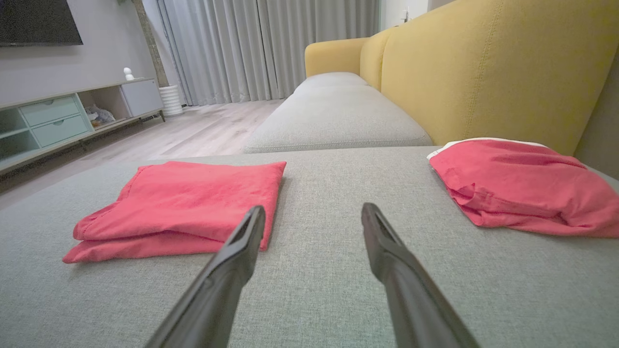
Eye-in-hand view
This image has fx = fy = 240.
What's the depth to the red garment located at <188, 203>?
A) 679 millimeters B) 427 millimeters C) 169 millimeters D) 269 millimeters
D) 269 millimeters
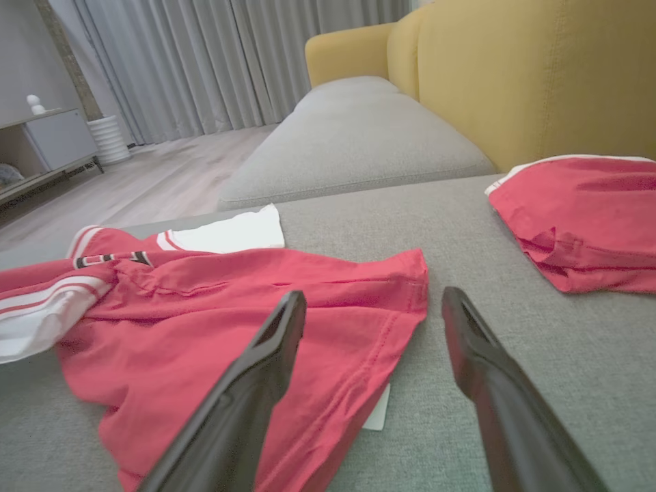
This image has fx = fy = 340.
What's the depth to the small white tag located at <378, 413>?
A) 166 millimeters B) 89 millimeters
A) 166 millimeters
